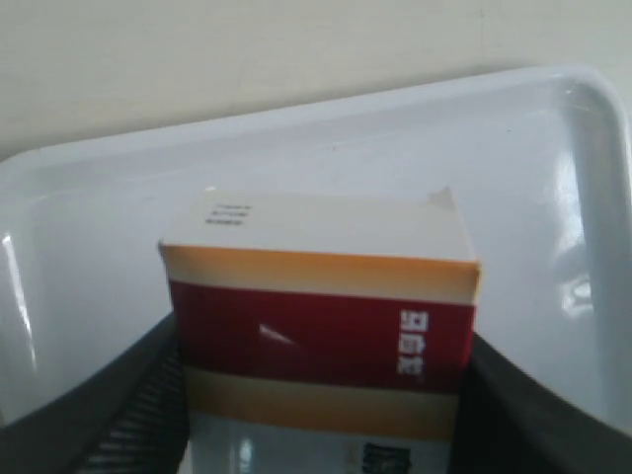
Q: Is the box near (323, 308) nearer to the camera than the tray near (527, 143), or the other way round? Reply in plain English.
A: The box, by the look of it.
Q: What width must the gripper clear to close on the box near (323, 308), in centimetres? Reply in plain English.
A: Looks like 5.2 cm.
